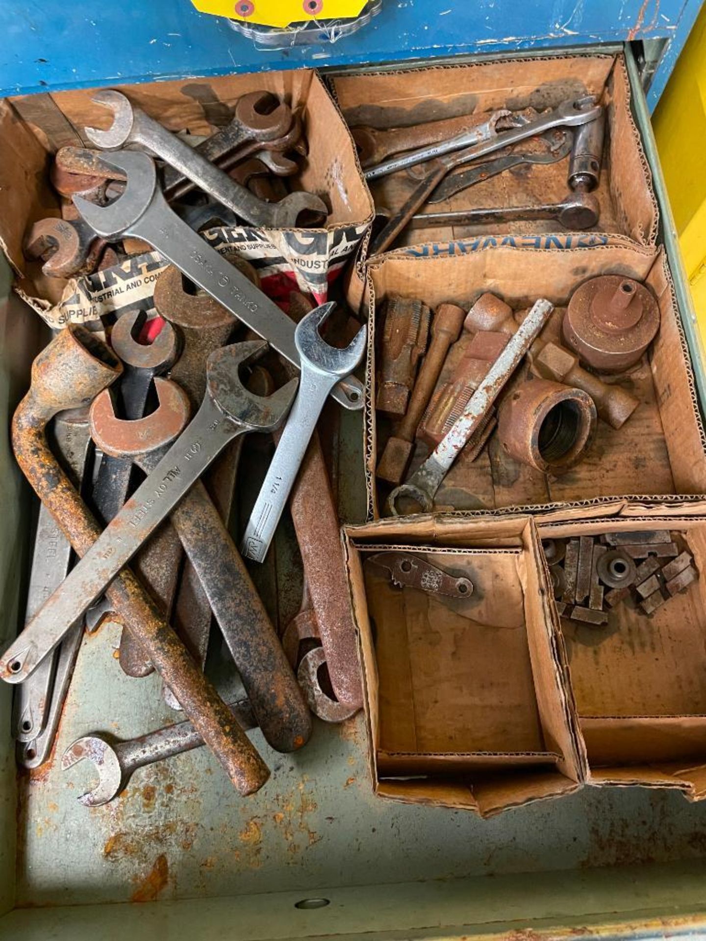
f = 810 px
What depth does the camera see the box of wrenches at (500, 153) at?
91.3 centimeters

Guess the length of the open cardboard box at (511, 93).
35.0 centimeters

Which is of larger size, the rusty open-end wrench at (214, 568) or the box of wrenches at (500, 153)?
the rusty open-end wrench

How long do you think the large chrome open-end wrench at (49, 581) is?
34.3 centimeters

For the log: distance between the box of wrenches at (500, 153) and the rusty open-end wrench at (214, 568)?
56.2 centimeters

